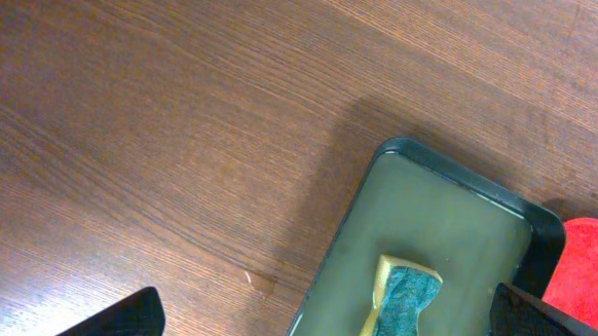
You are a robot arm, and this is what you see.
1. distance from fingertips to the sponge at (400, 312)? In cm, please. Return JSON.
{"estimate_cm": 22.3}
